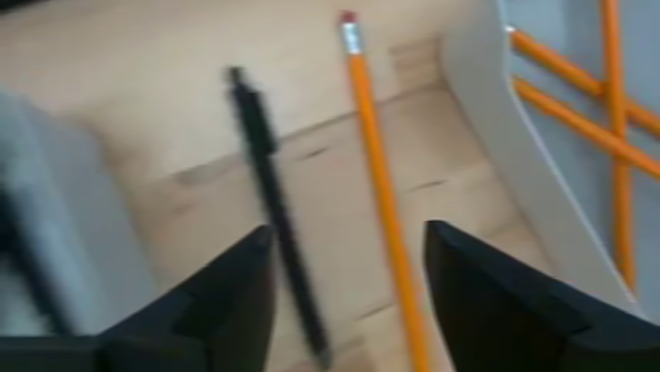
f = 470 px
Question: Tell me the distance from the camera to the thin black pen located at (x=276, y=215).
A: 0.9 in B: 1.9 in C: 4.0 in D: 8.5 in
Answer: D

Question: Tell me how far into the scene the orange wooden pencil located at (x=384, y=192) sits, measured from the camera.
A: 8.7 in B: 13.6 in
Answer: A

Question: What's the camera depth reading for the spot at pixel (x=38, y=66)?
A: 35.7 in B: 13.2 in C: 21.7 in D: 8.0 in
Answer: D

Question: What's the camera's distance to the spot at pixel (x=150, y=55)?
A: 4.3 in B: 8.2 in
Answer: B

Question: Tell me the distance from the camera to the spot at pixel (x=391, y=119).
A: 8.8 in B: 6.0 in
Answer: A

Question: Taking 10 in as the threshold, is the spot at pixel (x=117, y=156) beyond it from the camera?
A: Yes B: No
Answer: B

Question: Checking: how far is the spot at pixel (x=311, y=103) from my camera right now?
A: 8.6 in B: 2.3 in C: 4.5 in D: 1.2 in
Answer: A

